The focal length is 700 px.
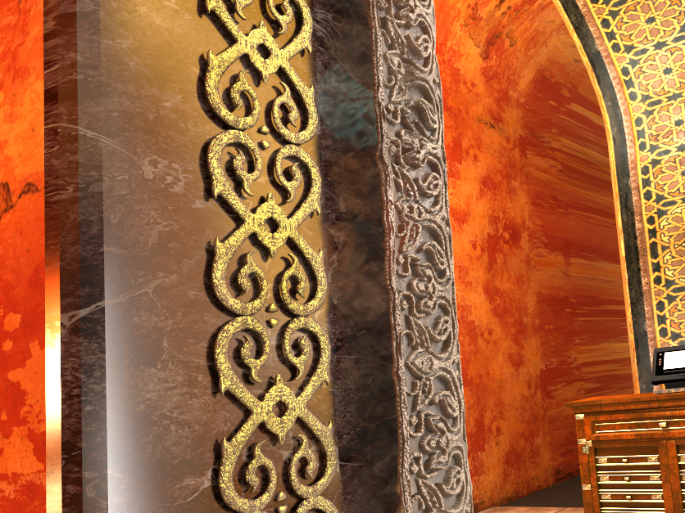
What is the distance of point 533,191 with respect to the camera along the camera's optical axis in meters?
8.16

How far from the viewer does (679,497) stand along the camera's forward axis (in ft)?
13.4

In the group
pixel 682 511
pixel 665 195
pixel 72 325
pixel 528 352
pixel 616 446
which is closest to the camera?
pixel 72 325

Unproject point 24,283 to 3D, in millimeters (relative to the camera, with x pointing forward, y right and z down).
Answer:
(1248, -470, 45)

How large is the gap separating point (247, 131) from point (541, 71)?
7473 mm

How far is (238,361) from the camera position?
1.31m

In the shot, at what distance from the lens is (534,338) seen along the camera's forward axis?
7.66 m

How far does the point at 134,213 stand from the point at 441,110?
2.44 feet

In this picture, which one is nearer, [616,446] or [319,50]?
[319,50]

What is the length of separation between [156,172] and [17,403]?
410 millimetres

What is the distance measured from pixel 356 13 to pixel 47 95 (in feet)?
2.33

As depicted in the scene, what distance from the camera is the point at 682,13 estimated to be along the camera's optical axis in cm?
446

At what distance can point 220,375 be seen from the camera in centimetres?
127

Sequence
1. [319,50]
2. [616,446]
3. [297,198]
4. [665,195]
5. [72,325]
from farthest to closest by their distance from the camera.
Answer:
[665,195]
[616,446]
[319,50]
[297,198]
[72,325]

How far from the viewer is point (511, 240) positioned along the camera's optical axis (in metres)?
7.67

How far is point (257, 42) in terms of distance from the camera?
4.78 feet

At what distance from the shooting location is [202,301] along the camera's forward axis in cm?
129

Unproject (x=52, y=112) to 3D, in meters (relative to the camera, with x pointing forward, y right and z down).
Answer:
(1.23, -0.43, -0.22)

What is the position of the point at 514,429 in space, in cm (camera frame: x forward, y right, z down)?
(711, 180, 182)

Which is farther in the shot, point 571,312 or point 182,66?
point 571,312

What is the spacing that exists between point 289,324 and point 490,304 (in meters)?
6.04

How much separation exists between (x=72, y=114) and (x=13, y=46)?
0.71 ft
